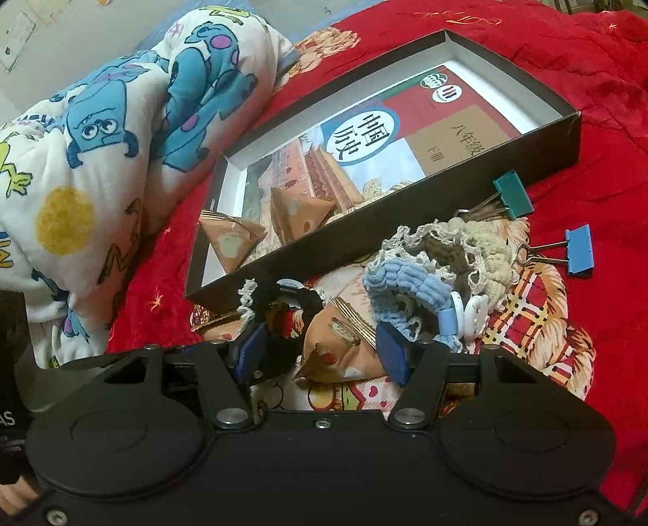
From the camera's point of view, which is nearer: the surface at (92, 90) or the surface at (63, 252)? The surface at (63, 252).
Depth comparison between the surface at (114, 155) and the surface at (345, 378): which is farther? The surface at (114, 155).
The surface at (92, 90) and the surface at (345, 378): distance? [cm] Around 55.2 cm.
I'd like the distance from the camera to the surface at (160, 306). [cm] Around 30.9 cm.
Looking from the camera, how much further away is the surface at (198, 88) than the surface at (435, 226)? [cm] Around 24.9 cm.
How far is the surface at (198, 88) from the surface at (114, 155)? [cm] Around 17.3 cm.
